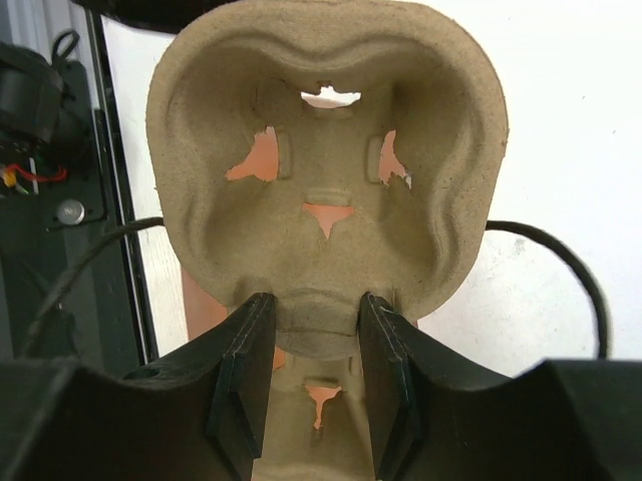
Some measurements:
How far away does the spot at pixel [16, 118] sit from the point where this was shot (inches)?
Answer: 13.1 in.
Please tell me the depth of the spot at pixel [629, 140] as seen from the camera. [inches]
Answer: 19.6 in.
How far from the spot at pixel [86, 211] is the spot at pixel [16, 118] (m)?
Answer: 0.137 m.
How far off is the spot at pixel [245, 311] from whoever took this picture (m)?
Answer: 0.120 m.
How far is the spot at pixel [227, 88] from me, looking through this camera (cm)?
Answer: 12.9 cm.
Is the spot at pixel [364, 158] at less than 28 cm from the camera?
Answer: Yes.
